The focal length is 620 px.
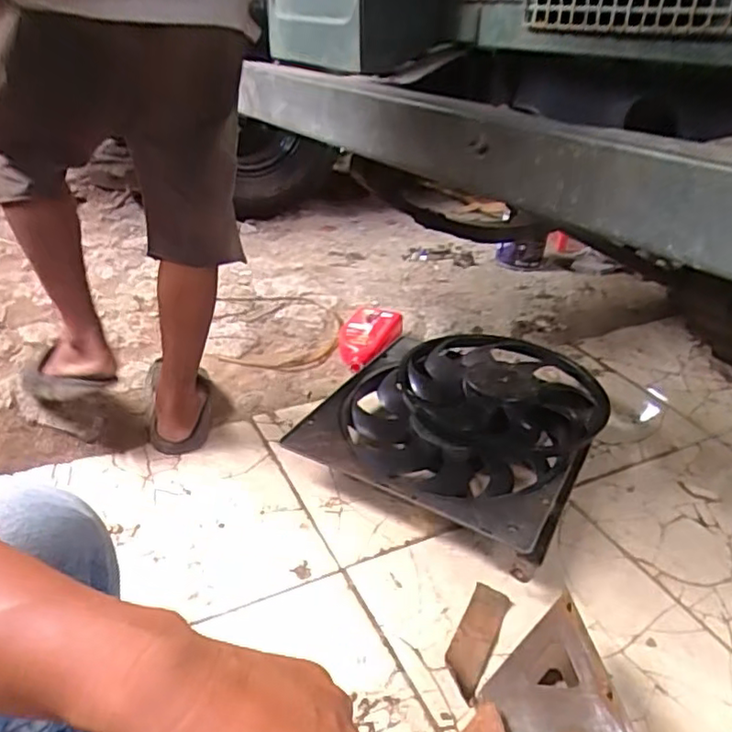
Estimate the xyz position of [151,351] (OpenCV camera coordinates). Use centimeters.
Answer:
(-43.6, -2.9, 126.0)

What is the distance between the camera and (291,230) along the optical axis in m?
1.860

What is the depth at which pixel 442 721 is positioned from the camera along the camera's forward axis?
0.694 meters

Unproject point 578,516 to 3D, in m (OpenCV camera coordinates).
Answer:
(0.334, 0.237, 0.973)

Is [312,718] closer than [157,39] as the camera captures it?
Yes

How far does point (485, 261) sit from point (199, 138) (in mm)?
1134

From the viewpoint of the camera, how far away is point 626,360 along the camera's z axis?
4.403 feet

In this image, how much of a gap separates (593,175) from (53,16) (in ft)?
1.896

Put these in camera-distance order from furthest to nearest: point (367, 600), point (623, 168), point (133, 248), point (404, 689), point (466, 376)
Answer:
1. point (133, 248)
2. point (466, 376)
3. point (367, 600)
4. point (404, 689)
5. point (623, 168)

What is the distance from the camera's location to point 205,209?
0.843m

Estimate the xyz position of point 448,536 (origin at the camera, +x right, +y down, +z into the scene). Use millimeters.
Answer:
(122, 253, 922)

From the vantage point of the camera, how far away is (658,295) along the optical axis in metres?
1.530

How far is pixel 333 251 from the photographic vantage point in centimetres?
180.1

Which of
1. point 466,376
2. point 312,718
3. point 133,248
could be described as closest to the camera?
point 312,718

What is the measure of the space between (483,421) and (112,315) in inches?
33.46

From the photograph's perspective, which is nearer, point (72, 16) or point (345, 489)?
point (72, 16)

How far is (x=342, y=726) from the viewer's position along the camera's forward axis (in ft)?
0.798

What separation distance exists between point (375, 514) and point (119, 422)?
18.46 inches

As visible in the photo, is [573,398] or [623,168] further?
[573,398]

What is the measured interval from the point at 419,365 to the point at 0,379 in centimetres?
76.0

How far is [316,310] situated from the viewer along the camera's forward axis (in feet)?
4.858

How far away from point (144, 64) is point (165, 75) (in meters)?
0.024

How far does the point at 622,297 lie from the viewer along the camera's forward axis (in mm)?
1539
